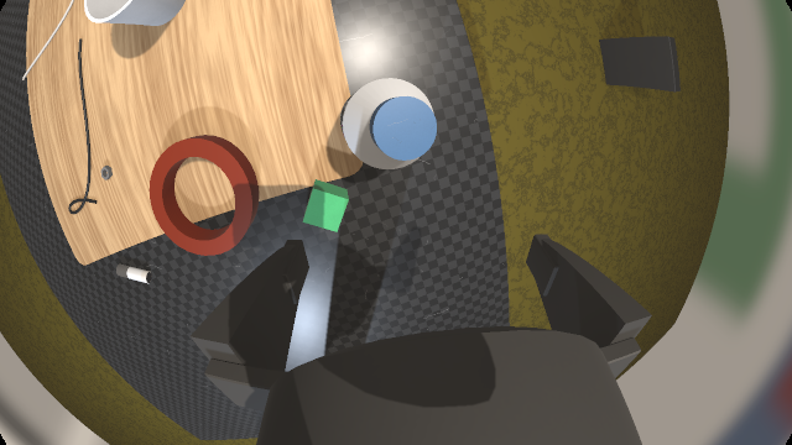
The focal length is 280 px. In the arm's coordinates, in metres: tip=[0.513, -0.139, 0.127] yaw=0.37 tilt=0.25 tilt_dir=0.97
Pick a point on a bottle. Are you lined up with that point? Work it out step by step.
Bottle: at (391, 124)
Going straight down, the gripper lands at: (372, 172)
Offset right in the picture: about -0.006 m (as if seen from straight overhead; perspective puts the point's pixel right of the landing spot)
Offset up in the picture: about 0.051 m
Picture right, in the arm's axes = (cos(yaw), sin(yaw)) = (cos(0.37), sin(0.37)) = (0.932, 0.362)
Picture up, in the arm's axes = (-sin(yaw), cos(yaw)) = (-0.362, 0.932)
Move = offset right * picture right + offset up * picture up = -0.006 * (0.932, 0.362) + 0.051 * (-0.362, 0.932) = (-0.024, 0.045) m
Goal = tip + move = (0.513, -0.139) + (-0.024, 0.045) = (0.489, -0.094) m
Length of the move = sqrt((-0.024)^2 + 0.045^2) = 0.051 m
Lined up (within 0.02 m)? 0.051 >= 0.02, so no
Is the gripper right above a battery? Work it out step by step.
Battery: at (134, 273)
Going straight down, the gripper lands at: (372, 172)
Offset right in the picture: about -0.286 m
Offset up in the picture: about -0.075 m
Picture right, in the arm's axes = (cos(yaw), sin(yaw)) = (cos(0.37), sin(0.37)) = (0.932, 0.362)
Picture up, in the arm's axes = (-sin(yaw), cos(yaw)) = (-0.362, 0.932)
Move = offset right * picture right + offset up * picture up = -0.286 * (0.932, 0.362) + (-0.075) * (-0.362, 0.932) = (-0.239, -0.173) m
Goal = tip + move = (0.513, -0.139) + (-0.239, -0.173) = (0.274, -0.312) m
Length of the move = sqrt((-0.239)^2 + (-0.173)^2) = 0.295 m
Lined up (within 0.02 m)? 0.295 >= 0.02, so no
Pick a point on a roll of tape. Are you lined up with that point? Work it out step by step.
Roll of tape: at (172, 210)
Going straight down, the gripper lands at: (372, 172)
Offset right in the picture: about -0.195 m
Offset up in the picture: about -0.009 m
Picture right, in the arm's axes = (cos(yaw), sin(yaw)) = (cos(0.37), sin(0.37)) = (0.932, 0.362)
Picture up, in the arm's axes = (-sin(yaw), cos(yaw)) = (-0.362, 0.932)
Move = offset right * picture right + offset up * picture up = -0.195 * (0.932, 0.362) + (-0.009) * (-0.362, 0.932) = (-0.178, -0.079) m
Goal = tip + move = (0.513, -0.139) + (-0.178, -0.079) = (0.335, -0.218) m
Length of the move = sqrt((-0.178)^2 + (-0.079)^2) = 0.195 m
Lined up (within 0.02 m)? 0.195 >= 0.02, so no
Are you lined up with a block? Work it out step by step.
Block: at (326, 205)
Going straight down, the gripper lands at: (372, 172)
Offset right in the picture: about -0.043 m
Offset up in the picture: about -0.016 m
Picture right, in the arm's axes = (cos(yaw), sin(yaw)) = (cos(0.37), sin(0.37)) = (0.932, 0.362)
Picture up, in the arm's axes = (-sin(yaw), cos(yaw)) = (-0.362, 0.932)
Move = offset right * picture right + offset up * picture up = -0.043 * (0.932, 0.362) + (-0.016) * (-0.362, 0.932) = (-0.034, -0.030) m
Goal = tip + move = (0.513, -0.139) + (-0.034, -0.030) = (0.479, -0.169) m
Length of the move = sqrt((-0.034)^2 + (-0.030)^2) = 0.045 m
Lined up (within 0.02 m)? 0.045 >= 0.02, so no
